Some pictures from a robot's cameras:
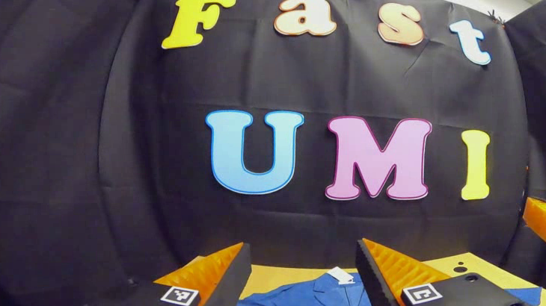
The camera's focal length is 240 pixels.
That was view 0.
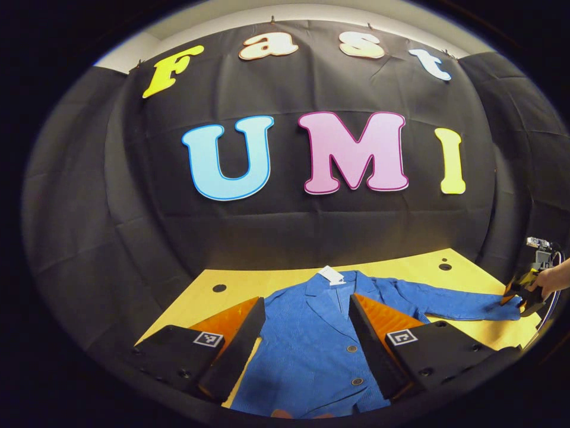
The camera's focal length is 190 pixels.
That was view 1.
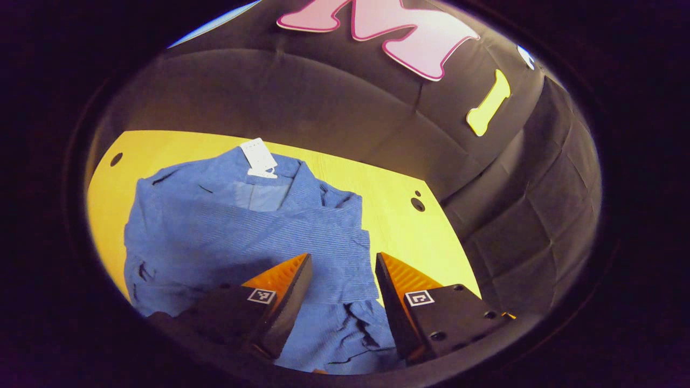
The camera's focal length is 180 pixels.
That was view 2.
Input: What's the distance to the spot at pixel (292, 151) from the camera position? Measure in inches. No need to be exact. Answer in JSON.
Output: {"answer_in": 16}
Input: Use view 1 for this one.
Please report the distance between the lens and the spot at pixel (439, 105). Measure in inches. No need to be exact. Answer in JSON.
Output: {"answer_in": 17}
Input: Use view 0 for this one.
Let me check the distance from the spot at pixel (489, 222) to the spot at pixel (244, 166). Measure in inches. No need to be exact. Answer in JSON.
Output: {"answer_in": 40}
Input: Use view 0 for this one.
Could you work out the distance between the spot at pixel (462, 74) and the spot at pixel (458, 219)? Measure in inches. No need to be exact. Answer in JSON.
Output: {"answer_in": 26}
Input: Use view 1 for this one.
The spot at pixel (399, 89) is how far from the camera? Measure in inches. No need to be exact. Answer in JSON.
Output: {"answer_in": 19}
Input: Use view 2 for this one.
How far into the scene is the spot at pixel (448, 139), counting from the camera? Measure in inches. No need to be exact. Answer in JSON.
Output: {"answer_in": 17}
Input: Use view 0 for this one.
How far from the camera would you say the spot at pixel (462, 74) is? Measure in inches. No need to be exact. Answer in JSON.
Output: {"answer_in": 27}
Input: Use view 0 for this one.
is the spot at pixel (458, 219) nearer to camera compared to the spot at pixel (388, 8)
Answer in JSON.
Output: {"answer": true}
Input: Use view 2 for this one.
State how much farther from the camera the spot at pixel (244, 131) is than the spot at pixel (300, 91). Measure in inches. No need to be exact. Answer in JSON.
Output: {"answer_in": 2}
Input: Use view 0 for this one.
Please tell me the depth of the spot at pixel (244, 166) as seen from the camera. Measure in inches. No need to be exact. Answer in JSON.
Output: {"answer_in": 32}
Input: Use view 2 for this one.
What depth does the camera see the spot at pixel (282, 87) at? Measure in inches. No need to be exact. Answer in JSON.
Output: {"answer_in": 11}
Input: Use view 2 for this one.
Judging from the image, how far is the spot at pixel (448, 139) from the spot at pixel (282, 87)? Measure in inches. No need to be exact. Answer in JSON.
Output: {"answer_in": 19}
